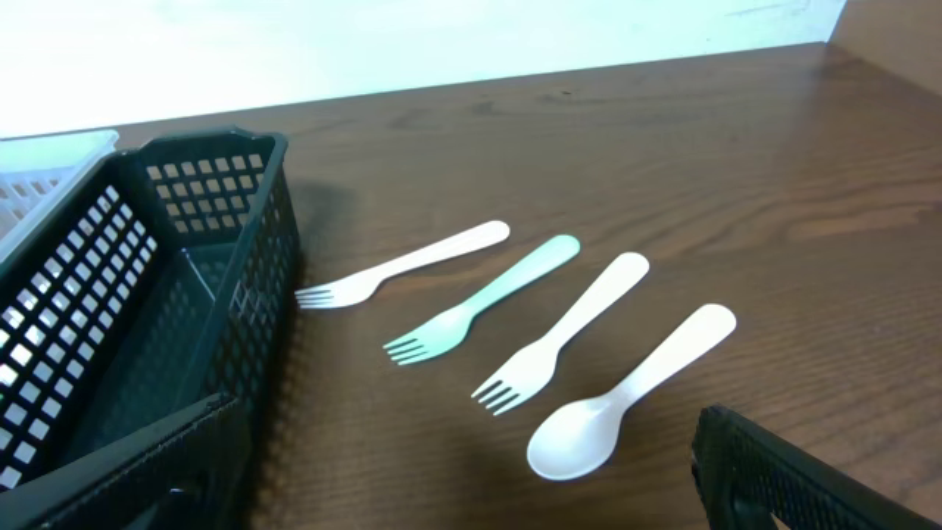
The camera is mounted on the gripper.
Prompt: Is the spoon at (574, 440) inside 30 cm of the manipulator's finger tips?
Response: yes

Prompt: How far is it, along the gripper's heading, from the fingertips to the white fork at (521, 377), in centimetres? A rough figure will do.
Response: 15

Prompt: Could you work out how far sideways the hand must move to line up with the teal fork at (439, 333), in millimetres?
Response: 18 to the left

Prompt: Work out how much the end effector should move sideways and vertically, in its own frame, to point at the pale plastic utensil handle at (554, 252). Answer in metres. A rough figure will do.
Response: 0.06 to the right, 0.06 down

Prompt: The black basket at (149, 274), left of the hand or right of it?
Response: left

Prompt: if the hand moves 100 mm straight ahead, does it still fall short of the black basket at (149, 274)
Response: yes

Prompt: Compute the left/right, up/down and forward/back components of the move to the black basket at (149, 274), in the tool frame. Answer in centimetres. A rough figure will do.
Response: 23 to the left, 8 down, 23 forward

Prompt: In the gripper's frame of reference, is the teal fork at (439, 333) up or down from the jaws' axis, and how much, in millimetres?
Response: 91 down

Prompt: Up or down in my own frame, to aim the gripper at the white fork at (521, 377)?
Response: down

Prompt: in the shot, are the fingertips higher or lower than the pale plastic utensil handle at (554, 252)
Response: lower

